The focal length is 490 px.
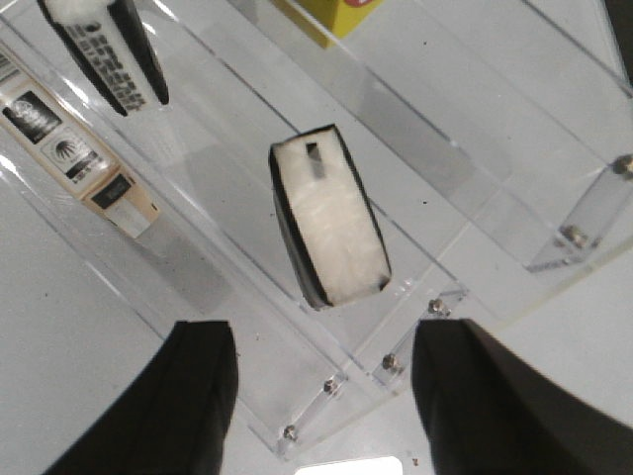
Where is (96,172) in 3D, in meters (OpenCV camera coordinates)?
(-0.091, -0.022, 0.206)

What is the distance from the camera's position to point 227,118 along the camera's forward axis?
312 millimetres

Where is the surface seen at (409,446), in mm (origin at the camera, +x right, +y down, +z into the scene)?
(55, 126, 280)

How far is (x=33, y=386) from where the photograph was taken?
0.266m

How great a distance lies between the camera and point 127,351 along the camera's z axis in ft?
0.902

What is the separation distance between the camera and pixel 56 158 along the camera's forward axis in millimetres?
206

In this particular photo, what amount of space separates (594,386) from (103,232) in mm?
310

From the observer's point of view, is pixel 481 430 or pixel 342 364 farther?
pixel 342 364

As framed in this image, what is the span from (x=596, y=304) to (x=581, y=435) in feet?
0.922

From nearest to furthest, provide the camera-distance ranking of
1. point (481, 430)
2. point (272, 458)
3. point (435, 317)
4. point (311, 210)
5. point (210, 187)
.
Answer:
point (481, 430) → point (311, 210) → point (435, 317) → point (272, 458) → point (210, 187)

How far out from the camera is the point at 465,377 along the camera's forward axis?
0.304ft

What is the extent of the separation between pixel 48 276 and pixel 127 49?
0.158m

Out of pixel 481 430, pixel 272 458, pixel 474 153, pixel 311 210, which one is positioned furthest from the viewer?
pixel 474 153

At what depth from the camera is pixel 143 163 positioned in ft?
0.978

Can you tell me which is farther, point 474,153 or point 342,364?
point 474,153

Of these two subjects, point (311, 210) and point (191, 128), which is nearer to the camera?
point (311, 210)

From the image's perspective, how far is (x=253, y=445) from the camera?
0.271 m

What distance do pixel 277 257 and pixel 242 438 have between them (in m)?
0.103

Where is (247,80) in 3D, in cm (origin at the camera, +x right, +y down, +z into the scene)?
(-4.3, -9.5, 32.0)

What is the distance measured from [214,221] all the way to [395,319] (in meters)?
0.125

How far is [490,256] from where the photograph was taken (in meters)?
0.311

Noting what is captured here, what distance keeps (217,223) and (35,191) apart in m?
0.107

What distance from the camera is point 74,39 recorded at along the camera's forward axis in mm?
164
